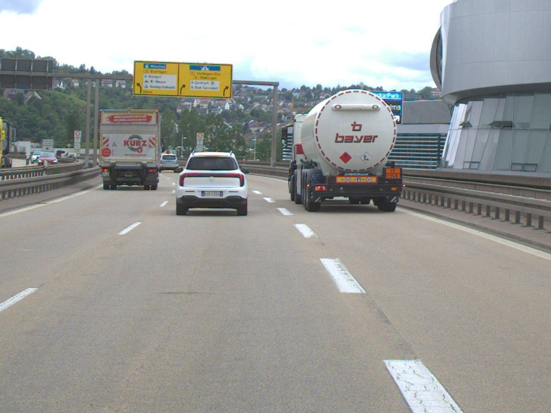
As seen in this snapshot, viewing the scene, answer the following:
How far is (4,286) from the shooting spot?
18.0m

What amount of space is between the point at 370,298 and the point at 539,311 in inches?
83.5

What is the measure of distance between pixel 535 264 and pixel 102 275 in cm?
668

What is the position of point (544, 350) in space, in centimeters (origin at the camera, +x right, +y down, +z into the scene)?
(218, 116, 1265)

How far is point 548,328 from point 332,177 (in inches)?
1114

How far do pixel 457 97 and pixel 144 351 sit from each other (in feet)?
209

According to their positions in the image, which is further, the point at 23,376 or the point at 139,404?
the point at 23,376

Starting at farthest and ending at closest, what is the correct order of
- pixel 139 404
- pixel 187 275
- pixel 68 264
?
pixel 68 264
pixel 187 275
pixel 139 404

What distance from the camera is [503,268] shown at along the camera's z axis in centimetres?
2164

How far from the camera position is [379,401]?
984 centimetres

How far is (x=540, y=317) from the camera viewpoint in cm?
1520

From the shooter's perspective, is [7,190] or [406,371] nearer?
[406,371]

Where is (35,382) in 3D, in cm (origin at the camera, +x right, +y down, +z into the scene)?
(-161, 117, 1047)

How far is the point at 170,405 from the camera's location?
31.7ft

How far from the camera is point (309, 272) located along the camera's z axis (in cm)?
2044

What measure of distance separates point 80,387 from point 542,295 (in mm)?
8450

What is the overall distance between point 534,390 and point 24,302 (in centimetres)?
713

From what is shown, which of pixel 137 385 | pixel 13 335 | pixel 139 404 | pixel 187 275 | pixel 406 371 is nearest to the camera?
pixel 139 404

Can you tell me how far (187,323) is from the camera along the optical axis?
47.2 feet

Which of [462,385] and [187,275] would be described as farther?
[187,275]

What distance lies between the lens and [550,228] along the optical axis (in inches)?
1235

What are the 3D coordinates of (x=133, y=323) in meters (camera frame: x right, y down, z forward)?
(-1.30, 1.07, 14.30)

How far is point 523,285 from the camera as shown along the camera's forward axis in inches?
746
